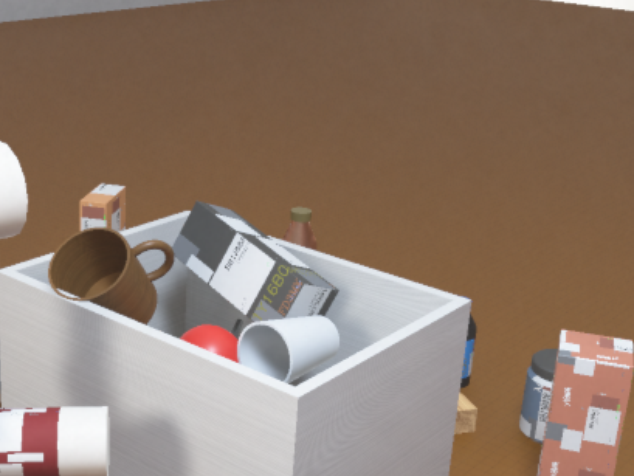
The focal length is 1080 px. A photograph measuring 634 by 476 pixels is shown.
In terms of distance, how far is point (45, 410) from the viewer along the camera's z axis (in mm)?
912

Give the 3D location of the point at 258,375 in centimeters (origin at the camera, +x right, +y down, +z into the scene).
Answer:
(-5.1, 12.0, 94.2)

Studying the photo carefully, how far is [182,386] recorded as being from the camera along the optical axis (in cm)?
99.4

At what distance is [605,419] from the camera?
1.085 metres

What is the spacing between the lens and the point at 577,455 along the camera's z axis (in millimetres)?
1104

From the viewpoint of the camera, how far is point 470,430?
1.326 metres

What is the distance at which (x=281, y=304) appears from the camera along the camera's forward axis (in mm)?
1148

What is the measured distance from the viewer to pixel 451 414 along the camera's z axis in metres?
1.178

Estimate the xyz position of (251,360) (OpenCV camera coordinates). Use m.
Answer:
(-0.067, 0.127, 1.117)

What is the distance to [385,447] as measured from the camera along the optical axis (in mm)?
1067

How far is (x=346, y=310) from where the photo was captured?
122.7 cm
